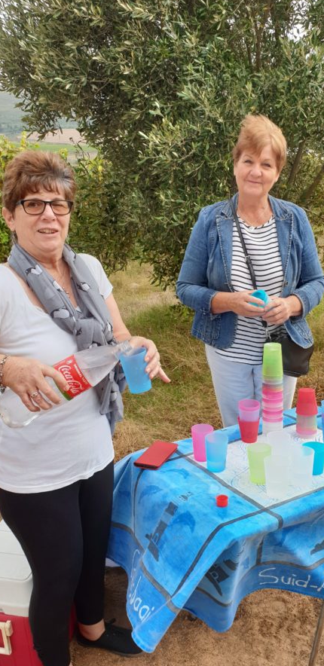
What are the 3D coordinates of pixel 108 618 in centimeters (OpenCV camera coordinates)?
(-27, 142, 289)

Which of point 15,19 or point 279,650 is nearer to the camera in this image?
point 279,650

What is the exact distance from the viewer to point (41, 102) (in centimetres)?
551

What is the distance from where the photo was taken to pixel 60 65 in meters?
5.32

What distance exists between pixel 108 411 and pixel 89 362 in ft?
0.85

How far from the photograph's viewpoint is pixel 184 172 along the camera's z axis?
5072 millimetres

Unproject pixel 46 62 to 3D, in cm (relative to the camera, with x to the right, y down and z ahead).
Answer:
(-105, -245, 531)

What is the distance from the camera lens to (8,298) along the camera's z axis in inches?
76.6

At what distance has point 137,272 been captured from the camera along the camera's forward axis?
11.1 metres

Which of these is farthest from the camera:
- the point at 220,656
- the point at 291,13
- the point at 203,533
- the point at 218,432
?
the point at 291,13

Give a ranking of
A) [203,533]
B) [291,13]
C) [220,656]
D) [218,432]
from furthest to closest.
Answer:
[291,13] → [220,656] → [218,432] → [203,533]

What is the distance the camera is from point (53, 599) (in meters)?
2.18

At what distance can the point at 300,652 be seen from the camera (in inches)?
105

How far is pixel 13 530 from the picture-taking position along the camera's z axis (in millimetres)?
2168

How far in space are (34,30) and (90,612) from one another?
495cm

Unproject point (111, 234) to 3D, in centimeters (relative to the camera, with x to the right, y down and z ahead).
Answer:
(-60, -115, 684)

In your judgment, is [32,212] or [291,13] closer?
[32,212]

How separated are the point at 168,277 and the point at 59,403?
4.98 m

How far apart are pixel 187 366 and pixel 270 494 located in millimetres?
3933

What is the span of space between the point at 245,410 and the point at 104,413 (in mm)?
554

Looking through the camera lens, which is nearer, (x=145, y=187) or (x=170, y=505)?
(x=170, y=505)

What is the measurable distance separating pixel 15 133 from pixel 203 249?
6118 millimetres

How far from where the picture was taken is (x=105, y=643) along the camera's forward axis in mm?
2616
